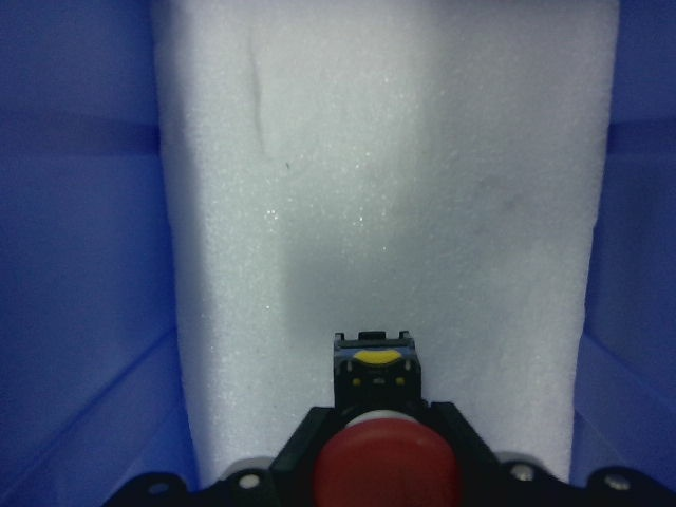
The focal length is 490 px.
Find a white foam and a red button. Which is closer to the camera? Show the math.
White foam: at (383, 164), depth ≈ 18.9 cm
Red button: at (381, 462), depth ≈ 12.1 cm
Depths: 12.1 < 18.9
Closer to the camera: red button
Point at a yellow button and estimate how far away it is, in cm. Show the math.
Location: (378, 358)
Edges: (355, 358), (401, 356)
Apparent span = sqrt((401 - 355)^2 + (358 - 356)^2) = 46 px
Real span ≈ 1.5 cm
Distance from the camera = focal length * real span / apparent span = 490 * 1.5 / 46 = 16.0 cm
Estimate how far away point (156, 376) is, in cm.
19.1
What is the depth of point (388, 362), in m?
0.159
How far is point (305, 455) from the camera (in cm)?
12.5
